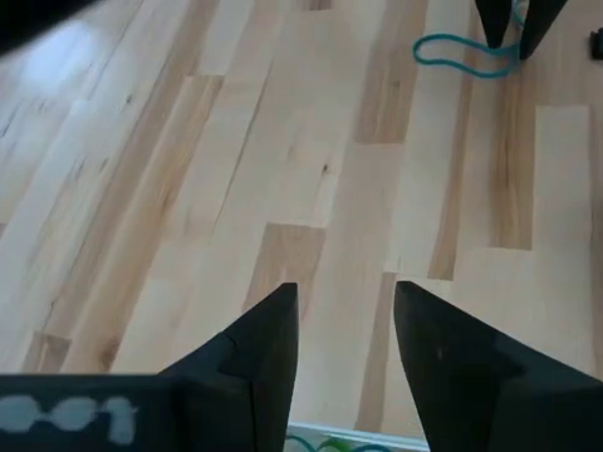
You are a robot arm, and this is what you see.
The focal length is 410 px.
Which has the larger depth value, the spot at <273, 417> or the spot at <54, 106>?
The spot at <54, 106>

For this image, is the spot at <317, 197> less than 500 millimeters away from the camera?
Yep

What's the camera depth reading for the spot at <47, 411>? Give it in mm.
35 millimeters

How far is the spot at <317, 197> located from the spot at <54, 106>? Give it in mm.
335 millimeters

Can you tell how far the spot at <387, 239> is from the camera? Give it in mm.
272 millimeters

